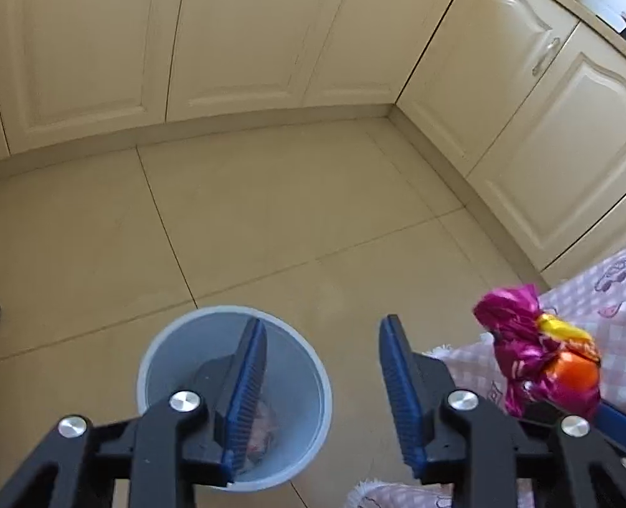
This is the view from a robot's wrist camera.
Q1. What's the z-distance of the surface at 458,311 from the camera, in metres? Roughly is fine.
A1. 0.99 metres

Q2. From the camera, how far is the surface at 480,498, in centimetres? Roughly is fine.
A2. 5 centimetres

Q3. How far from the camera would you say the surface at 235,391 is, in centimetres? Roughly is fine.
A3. 9 centimetres

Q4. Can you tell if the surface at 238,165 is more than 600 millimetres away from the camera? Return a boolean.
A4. True

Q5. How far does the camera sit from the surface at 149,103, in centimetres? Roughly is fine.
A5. 85 centimetres

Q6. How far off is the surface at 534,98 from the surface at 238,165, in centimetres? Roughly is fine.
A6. 89 centimetres

